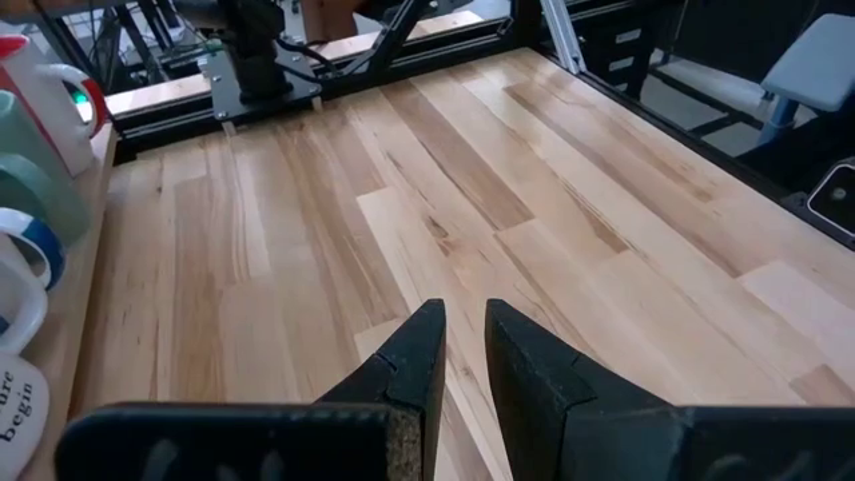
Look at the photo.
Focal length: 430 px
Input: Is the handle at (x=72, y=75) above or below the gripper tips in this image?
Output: In the image, the handle at (x=72, y=75) is above the gripper tips.
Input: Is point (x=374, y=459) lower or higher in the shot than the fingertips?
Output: In the shot, point (x=374, y=459) appears lower than the fingertips.
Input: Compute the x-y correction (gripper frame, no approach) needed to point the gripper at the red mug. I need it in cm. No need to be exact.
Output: Just 32 centimetres left and 6 centimetres up.
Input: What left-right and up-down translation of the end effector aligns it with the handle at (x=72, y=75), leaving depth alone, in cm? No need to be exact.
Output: 30 centimetres left and 7 centimetres up should do it.
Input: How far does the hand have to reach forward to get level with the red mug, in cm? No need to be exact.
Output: 25 centimetres from the fingertips.
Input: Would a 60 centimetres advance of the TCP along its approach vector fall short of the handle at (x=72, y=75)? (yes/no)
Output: no
